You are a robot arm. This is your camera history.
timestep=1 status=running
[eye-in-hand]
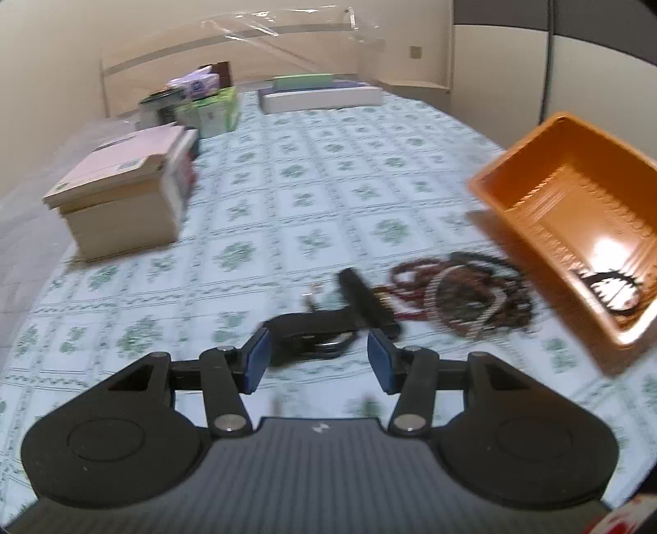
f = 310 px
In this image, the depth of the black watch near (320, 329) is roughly 210 mm.
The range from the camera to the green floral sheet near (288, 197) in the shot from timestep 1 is 404 mm.
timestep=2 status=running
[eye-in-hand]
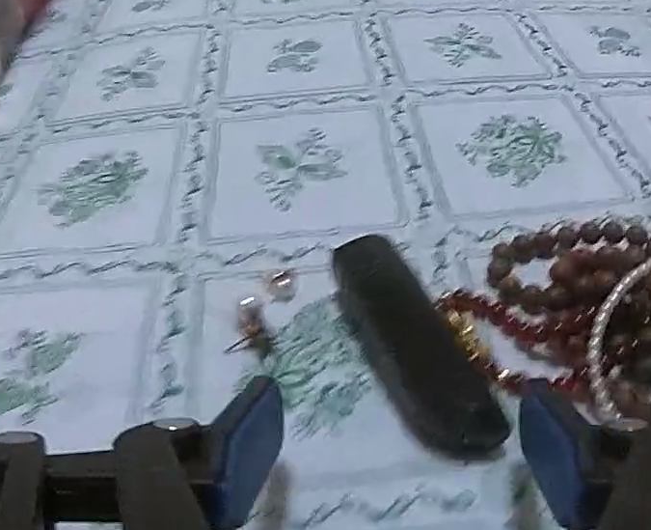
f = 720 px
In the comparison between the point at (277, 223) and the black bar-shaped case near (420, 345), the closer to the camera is the black bar-shaped case near (420, 345).
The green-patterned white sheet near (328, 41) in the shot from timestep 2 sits 360 mm from the camera.
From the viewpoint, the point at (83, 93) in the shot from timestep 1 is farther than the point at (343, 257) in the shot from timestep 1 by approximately 843 mm.
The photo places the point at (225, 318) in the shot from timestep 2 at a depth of 219 mm.
